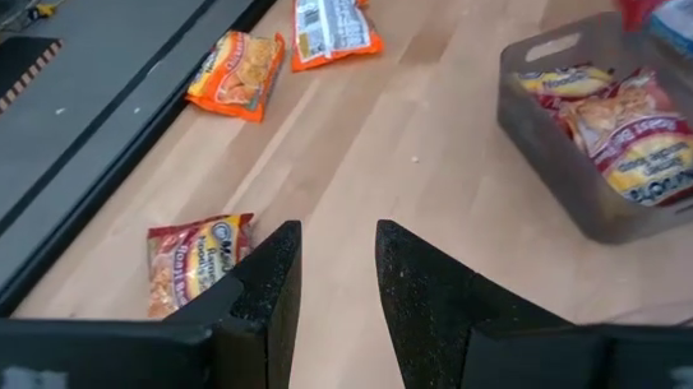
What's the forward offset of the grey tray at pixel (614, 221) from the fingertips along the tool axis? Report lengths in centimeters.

19.0 cm along the approach axis.

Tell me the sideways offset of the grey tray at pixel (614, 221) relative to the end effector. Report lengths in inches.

Something like 9.3 in to the right.

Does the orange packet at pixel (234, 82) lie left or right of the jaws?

Should be left.

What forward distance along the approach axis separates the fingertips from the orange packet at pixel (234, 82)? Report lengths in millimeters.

It's 434 mm.

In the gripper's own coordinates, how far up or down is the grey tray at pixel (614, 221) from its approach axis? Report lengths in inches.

It's 3.8 in down in the gripper's frame.

